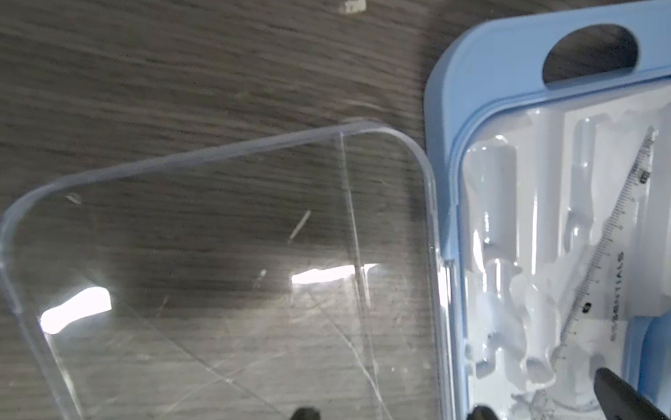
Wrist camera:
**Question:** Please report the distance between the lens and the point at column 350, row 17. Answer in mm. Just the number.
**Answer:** 109

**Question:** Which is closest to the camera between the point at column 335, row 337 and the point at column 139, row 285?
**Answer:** point at column 139, row 285

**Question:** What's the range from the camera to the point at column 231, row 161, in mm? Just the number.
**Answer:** 112

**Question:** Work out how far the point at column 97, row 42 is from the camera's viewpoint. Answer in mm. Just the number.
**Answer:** 97

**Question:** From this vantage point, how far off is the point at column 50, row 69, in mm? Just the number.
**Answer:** 96

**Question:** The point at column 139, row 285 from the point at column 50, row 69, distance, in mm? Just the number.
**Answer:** 51

